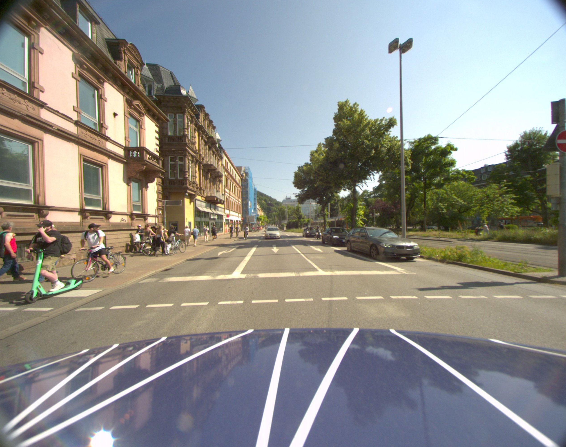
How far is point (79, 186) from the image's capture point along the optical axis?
31.2 ft

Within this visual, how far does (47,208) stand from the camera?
323 inches

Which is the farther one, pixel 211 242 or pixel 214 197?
pixel 214 197

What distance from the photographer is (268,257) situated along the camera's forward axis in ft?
34.5

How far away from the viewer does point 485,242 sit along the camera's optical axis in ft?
53.7

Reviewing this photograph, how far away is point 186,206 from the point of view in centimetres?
2104

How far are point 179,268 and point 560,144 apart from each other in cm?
1268

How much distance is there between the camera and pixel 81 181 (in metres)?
9.67

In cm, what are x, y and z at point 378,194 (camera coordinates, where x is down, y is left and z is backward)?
(-973, -3231, -6807)

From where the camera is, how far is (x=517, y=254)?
33.9 feet

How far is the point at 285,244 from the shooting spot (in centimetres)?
1729

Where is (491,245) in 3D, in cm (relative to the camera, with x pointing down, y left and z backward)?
(159, -1518, -1449)

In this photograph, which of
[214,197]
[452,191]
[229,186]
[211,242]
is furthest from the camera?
[452,191]

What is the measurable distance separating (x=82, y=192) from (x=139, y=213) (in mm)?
4298

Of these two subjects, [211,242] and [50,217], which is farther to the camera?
[211,242]

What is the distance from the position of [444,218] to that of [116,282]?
66335 mm

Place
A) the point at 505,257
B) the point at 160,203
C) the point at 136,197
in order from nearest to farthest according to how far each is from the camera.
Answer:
the point at 505,257
the point at 136,197
the point at 160,203

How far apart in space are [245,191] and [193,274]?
196ft

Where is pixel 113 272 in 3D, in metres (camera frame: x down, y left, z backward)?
(1.72, 5.88, -7.22)

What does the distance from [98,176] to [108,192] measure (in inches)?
35.1

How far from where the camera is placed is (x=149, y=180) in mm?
14267

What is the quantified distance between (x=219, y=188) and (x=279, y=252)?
1088 inches

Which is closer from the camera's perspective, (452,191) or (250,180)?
(452,191)
